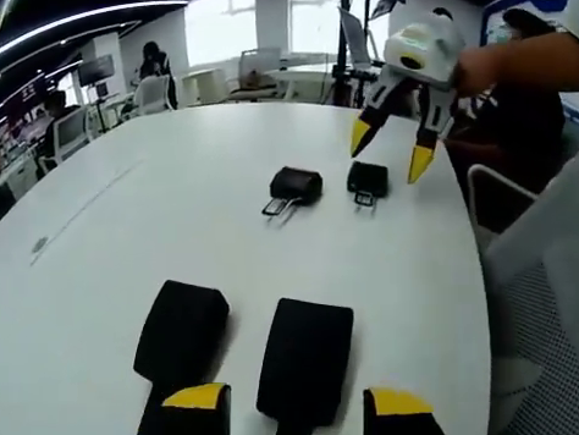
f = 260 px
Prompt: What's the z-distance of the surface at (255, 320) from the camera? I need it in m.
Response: 0.179 metres

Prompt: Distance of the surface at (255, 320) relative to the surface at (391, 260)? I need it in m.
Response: 0.132 metres

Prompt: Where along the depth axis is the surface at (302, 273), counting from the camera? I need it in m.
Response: 0.215 metres

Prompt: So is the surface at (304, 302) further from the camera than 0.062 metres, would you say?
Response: Yep

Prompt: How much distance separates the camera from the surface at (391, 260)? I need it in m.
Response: 0.222 metres

